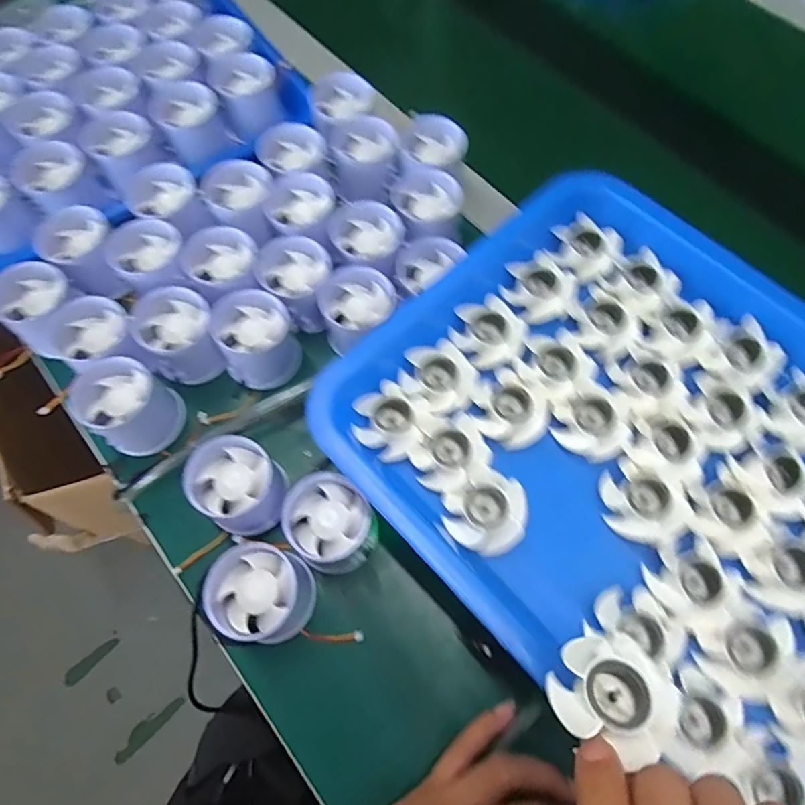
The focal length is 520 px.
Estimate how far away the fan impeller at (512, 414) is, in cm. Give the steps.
Opposite edges: (510, 368), (510, 450)
True span ≈ 4.9 cm
Apparent span = 450 − 368 = 82 px
Distance = focal length × true span ÷ apparent span = 520 × 4.9 ÷ 82 = 31.1 cm
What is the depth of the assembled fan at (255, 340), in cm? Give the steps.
Opposite edges: (237, 291), (276, 388)
True span ≈ 7.8 cm
Apparent span = √((276 − 237)² + (388 − 291)²) = 105 px
Distance = focal length × true span ÷ apparent span = 520 × 7.8 ÷ 105 = 38.6 cm
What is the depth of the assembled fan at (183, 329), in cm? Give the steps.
Opposite edges: (178, 286), (179, 383)
True span ≈ 7.1 cm
Apparent span = √((179 − 178)² + (383 − 286)²) = 97 px
Distance = focal length × true span ÷ apparent span = 520 × 7.1 ÷ 97 = 38.1 cm
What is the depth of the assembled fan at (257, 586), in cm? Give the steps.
Opposite edges: (200, 592), (317, 592)
True span ≈ 7.2 cm
Apparent span = 317 − 200 = 117 px
Distance = focal length × true span ÷ apparent span = 520 × 7.2 ÷ 117 = 32.0 cm
